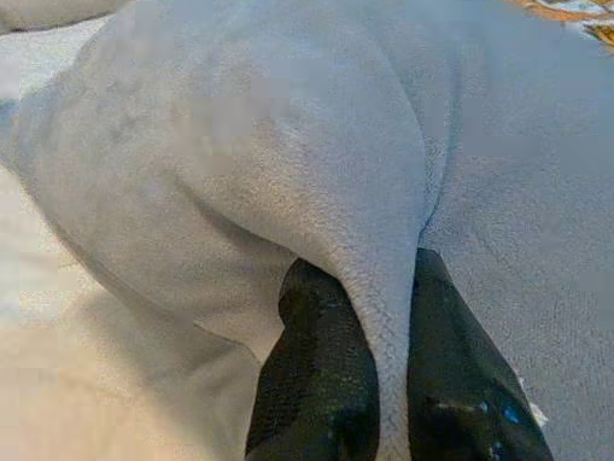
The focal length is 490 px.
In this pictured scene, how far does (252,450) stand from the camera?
60mm

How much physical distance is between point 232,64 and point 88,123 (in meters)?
0.074

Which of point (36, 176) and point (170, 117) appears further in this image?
point (36, 176)

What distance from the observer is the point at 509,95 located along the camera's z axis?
0.401 ft

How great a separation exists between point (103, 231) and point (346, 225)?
0.298 feet

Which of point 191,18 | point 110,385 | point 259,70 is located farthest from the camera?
point 110,385

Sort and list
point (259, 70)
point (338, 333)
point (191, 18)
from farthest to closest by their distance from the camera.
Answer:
point (191, 18), point (259, 70), point (338, 333)

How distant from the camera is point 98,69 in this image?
0.571 feet

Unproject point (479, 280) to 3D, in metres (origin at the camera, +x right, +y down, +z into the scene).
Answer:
(0.036, 0.011, 0.103)

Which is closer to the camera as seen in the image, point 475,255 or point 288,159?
point 288,159

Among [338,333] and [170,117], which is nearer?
[338,333]

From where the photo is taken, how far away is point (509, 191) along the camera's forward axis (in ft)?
0.369

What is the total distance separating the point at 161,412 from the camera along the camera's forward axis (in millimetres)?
296

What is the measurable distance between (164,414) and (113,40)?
21.4cm

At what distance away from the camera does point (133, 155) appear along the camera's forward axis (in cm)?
13.3

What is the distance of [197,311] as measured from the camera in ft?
0.435

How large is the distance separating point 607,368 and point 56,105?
189 millimetres

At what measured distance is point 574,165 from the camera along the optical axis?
117 millimetres

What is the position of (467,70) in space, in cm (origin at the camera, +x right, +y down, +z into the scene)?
(4.0, -4.0, 12.0)

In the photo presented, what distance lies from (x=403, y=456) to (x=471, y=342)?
0.058ft

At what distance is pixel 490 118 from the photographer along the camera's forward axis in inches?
4.64

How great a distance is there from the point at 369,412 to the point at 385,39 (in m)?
0.085

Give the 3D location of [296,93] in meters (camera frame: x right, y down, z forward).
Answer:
(-0.002, -0.024, 0.088)
